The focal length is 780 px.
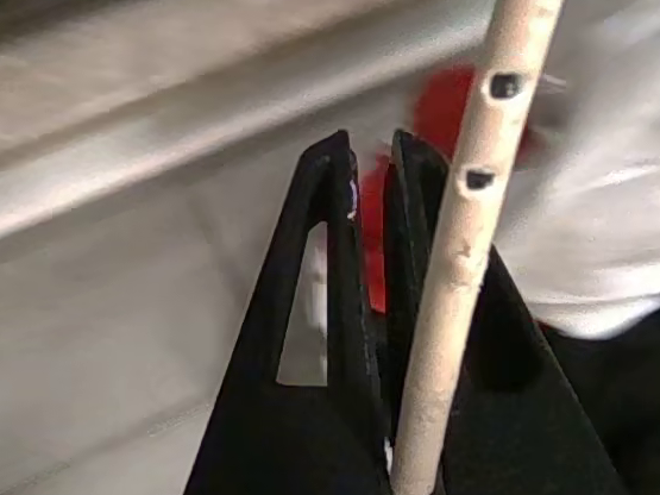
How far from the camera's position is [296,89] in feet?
2.87

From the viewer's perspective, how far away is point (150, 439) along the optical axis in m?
0.86

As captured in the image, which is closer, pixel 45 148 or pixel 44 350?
pixel 45 148

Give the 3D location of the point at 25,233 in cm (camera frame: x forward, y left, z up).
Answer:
(85.8, 34.2, 1.6)

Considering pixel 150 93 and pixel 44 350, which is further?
pixel 44 350

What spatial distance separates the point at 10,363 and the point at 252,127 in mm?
380

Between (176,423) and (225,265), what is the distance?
18.6cm

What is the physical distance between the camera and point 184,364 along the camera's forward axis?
886 mm

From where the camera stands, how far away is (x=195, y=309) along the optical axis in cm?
90.4

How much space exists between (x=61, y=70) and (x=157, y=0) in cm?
11.0

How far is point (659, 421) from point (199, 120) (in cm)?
53.1

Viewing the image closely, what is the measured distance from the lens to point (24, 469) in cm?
83.6

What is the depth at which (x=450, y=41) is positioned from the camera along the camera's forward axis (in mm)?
946

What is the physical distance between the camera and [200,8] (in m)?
0.70

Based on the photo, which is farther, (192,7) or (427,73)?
(427,73)

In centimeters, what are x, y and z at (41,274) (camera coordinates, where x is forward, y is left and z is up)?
(89.0, 33.5, -3.0)

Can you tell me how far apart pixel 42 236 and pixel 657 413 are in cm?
65.2

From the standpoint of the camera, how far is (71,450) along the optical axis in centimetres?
84.7

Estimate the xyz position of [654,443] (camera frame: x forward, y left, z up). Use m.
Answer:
(0.593, -0.239, -0.143)

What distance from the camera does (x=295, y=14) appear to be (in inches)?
28.24

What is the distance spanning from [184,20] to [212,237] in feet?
0.99
